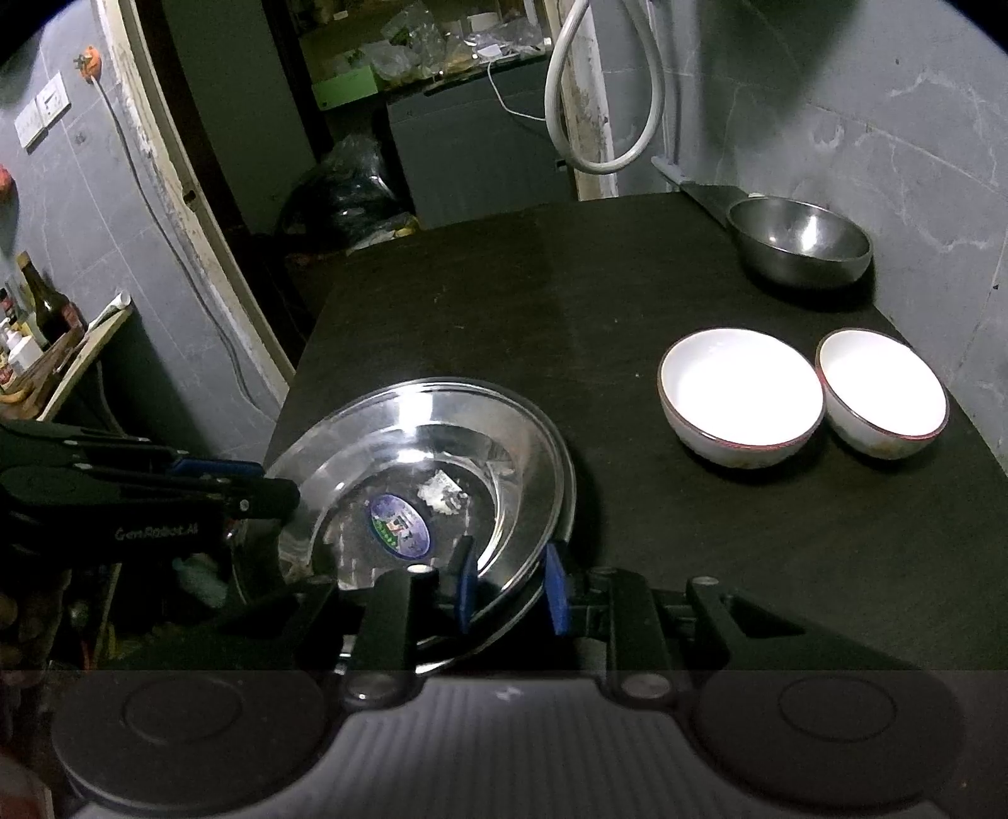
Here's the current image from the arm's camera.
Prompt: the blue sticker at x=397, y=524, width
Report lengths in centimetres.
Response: 2.1 centimetres

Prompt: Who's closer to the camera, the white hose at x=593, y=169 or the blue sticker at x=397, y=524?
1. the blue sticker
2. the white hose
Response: 1.

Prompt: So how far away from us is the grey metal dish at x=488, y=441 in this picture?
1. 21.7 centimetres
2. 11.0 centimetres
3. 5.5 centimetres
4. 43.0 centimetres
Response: 1.

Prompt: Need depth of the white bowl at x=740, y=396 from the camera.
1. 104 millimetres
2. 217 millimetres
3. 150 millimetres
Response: 2.

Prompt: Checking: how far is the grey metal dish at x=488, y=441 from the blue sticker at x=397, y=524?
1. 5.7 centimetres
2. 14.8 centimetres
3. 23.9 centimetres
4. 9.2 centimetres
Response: 1.

